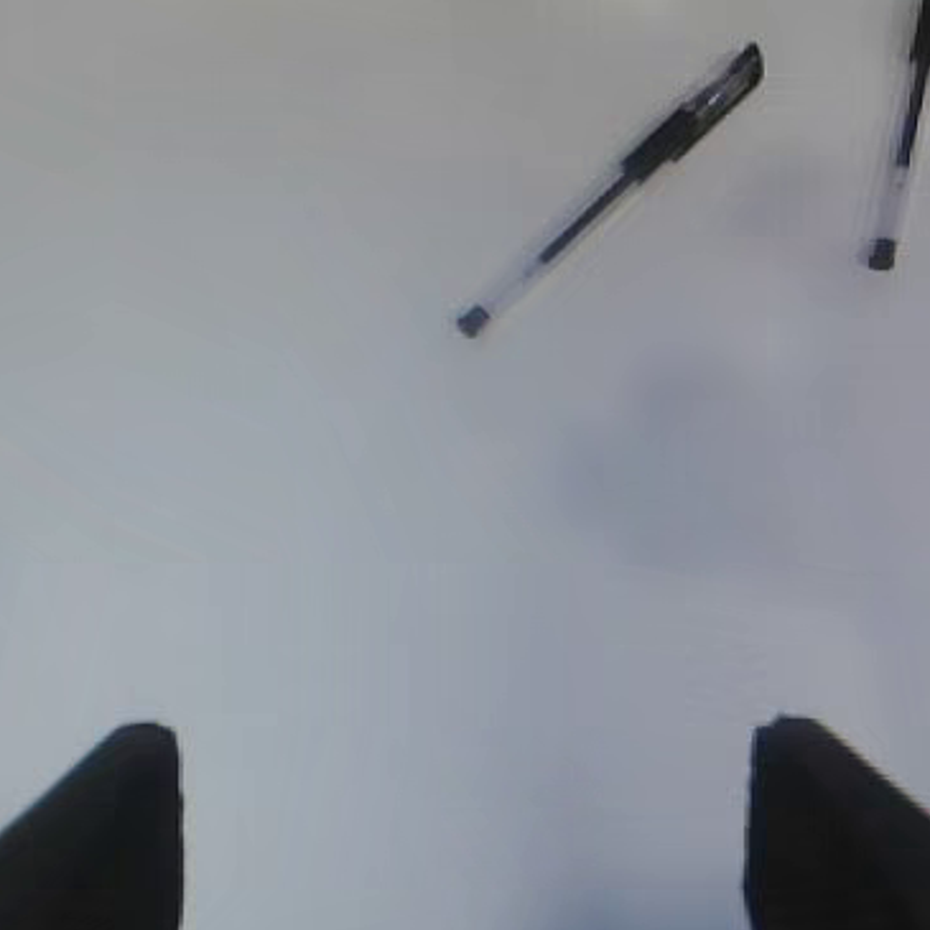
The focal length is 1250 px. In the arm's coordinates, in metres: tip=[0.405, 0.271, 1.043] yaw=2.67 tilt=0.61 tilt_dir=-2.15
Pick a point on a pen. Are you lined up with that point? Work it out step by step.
Pen: at (722, 95)
Where the gripper would land, going straight down: (385, 788)
Error right in the image ≈ 0.112 m
Error up in the image ≈ 0.238 m
Image right, in the arm's axes = (cos(yaw), sin(yaw)) = (cos(2.67), sin(2.67)) = (-0.891, 0.454)
Image up, in the arm's axes = (-sin(yaw), cos(yaw)) = (-0.454, -0.891)
Move = error right × image right + error up × image up = 0.112 × (-0.891, 0.454) + 0.238 × (-0.454, -0.891) = (-0.208, -0.161) m
Goal = tip + move = (0.405, 0.271) + (-0.208, -0.161) = (0.197, 0.110) m
Length of the move = √((-0.208)² + (-0.161)²) = 0.263 m
Lined up (within 0.02 m)? 0.263 ≥ 0.02, so no
